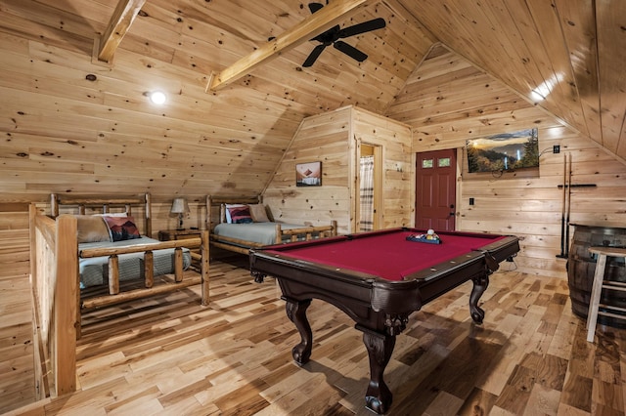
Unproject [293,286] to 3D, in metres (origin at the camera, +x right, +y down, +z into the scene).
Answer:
(-0.12, 0.49, 1.94)

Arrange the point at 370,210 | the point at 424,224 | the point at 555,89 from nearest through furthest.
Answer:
the point at 555,89, the point at 424,224, the point at 370,210

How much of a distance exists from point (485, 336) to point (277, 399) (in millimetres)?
1825

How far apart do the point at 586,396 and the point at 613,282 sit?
1.31 meters

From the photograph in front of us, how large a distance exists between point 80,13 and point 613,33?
11.8 ft

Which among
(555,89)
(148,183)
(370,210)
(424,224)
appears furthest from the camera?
(370,210)

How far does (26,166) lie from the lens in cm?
362

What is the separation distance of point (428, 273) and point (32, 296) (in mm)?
4383

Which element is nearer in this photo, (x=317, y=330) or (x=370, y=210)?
(x=317, y=330)

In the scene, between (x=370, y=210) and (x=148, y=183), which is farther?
(x=370, y=210)

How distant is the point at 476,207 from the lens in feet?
16.7

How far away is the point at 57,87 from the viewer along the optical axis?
3.08 metres

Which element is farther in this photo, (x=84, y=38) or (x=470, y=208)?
(x=470, y=208)

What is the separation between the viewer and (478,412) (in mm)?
1661

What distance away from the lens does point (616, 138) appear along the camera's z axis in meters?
2.93

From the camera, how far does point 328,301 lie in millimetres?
1717

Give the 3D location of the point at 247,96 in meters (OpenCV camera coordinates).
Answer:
(-0.89, -1.53, 4.25)

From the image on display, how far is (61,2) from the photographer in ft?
8.34

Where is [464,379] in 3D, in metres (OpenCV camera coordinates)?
(0.95, 1.08, 1.97)

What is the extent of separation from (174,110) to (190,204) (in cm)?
198

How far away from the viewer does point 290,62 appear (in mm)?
4094

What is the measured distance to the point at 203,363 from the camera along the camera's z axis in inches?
84.7

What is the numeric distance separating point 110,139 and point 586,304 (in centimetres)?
536
